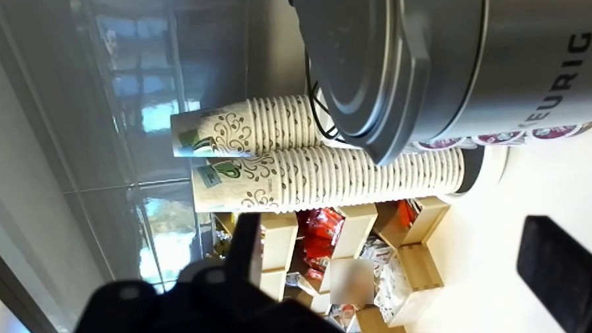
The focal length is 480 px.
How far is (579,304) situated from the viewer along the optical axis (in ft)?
0.411

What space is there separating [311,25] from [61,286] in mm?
641

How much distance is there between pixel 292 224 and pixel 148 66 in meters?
0.329

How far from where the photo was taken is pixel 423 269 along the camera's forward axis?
34.14 inches

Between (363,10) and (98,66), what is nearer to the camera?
(363,10)

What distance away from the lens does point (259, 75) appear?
792mm

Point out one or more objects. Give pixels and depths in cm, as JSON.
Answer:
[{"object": "closed lid", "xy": [357, 52], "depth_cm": 21.4}]

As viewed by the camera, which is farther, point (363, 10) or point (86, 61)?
point (86, 61)

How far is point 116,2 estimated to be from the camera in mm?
641

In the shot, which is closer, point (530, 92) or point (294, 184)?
point (530, 92)

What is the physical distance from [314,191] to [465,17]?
0.495 meters

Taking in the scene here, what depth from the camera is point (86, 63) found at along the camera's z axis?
705mm

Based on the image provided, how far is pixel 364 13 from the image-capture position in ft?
0.659

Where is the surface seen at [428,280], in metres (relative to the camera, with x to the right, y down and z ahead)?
(0.238, 0.204, 0.855)

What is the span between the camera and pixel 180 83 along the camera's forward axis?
0.771m

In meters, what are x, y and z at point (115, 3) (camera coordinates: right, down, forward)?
(-0.238, -0.215, 0.642)

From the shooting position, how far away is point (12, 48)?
660mm

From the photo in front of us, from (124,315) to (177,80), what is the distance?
0.704m
